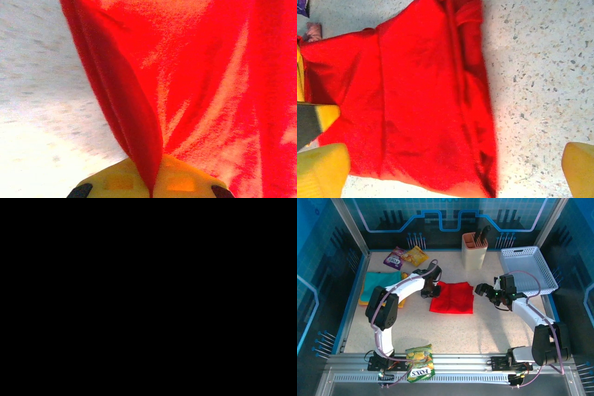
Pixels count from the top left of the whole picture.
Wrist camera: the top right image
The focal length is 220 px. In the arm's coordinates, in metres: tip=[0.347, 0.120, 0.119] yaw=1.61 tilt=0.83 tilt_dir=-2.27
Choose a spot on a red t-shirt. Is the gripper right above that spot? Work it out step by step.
Red t-shirt: pixel (412, 105)
Where the gripper would land: (538, 122)
Offset right in the image ≈ -0.125 m
Offset up in the image ≈ 0.011 m
Image right, in the arm's axes = (cos(yaw), sin(yaw)) = (cos(1.61), sin(1.61)) = (-0.039, 0.999)
Image up, in the arm's axes = (-sin(yaw), cos(yaw)) = (-0.999, -0.039)
Move = offset right × image right + offset up × image up = -0.125 × (-0.039, 0.999) + 0.011 × (-0.999, -0.039) = (-0.006, -0.125) m
New position = tip + move = (0.347, 0.120) + (-0.006, -0.125) = (0.341, -0.005) m
Distance to move = √((-0.006)² + (-0.125)²) = 0.125 m
Lined up (within 0.02 m)? 0.125 ≥ 0.02, so no
